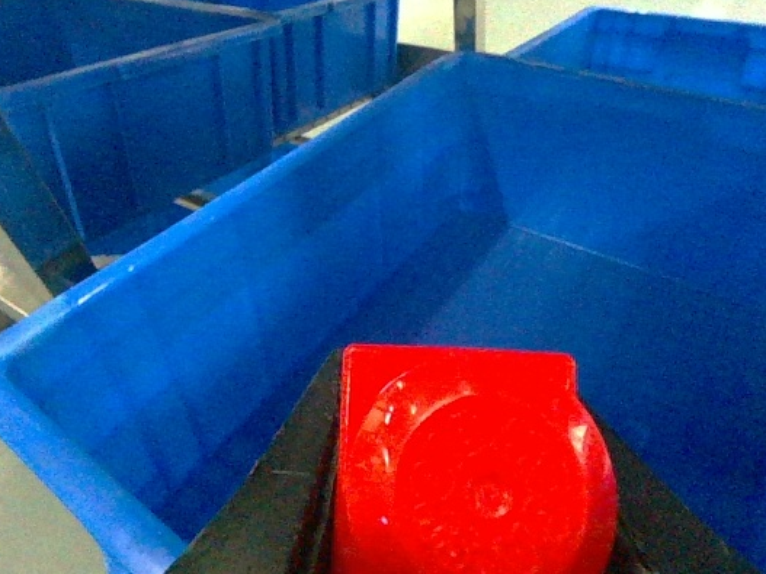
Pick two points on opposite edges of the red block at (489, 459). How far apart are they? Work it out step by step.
True span ≈ 3.2 cm
Edges: (336, 459), (609, 459)
Span in the image = 609 - 336 = 273 px
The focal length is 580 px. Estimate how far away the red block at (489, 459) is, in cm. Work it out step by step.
Depth = focal length × true span / span in the image = 580 × 3.2 / 273 = 6.8 cm
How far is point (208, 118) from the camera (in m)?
0.666
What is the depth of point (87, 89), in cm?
52.6
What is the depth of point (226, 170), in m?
0.722
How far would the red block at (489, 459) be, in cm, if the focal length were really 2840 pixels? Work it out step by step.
Depth = focal length × true span / span in the image = 2840 × 3.2 / 273 = 33.3 cm
